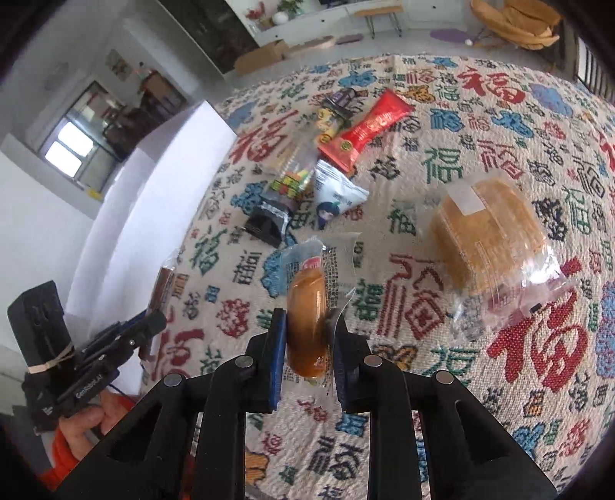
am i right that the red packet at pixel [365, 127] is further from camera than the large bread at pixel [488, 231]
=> Yes.
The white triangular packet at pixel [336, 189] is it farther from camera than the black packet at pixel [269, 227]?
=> No.
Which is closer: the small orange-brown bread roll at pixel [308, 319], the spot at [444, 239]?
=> The small orange-brown bread roll at pixel [308, 319].
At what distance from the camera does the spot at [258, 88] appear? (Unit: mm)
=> 465 mm.
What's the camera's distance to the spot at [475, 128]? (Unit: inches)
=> 7.5 in.
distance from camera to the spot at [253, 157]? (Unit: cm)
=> 32.7 cm.
